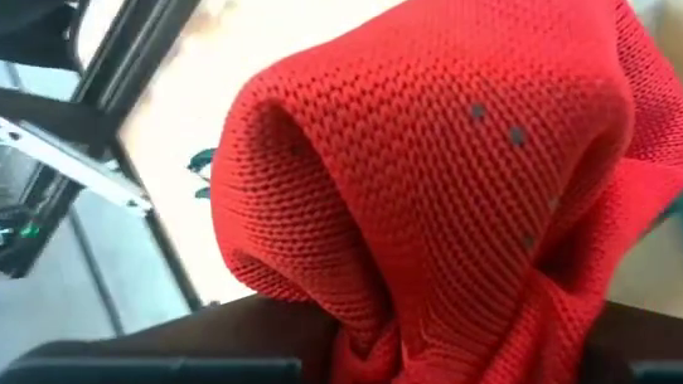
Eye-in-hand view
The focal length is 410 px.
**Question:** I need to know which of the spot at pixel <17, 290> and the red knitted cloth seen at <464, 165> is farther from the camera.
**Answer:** The spot at pixel <17, 290>.

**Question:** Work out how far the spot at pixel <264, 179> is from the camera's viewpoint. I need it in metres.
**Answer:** 0.063 metres.

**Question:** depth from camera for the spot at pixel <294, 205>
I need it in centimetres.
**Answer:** 6.3 centimetres.

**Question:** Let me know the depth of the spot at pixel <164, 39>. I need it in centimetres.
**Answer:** 43.1 centimetres.

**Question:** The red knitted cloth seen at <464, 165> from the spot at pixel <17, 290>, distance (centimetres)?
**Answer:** 309.6 centimetres.

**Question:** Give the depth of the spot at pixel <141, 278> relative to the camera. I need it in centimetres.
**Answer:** 184.1 centimetres.

